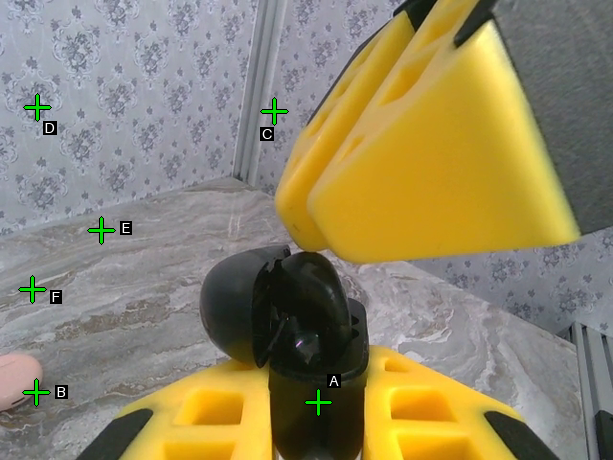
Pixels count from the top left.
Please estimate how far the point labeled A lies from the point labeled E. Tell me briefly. roughly 562 millimetres
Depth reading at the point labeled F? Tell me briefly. Estimated at 418 millimetres.
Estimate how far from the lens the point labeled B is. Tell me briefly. 322 millimetres.
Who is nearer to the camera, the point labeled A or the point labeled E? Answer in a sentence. The point labeled A is closer to the camera.
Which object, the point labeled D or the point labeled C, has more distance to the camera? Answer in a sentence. It would be the point labeled C.
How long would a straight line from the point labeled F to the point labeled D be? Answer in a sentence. The distance is about 236 millimetres.
